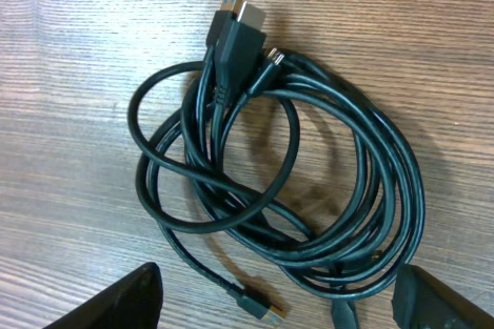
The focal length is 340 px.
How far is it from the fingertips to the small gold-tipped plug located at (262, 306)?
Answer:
137 mm
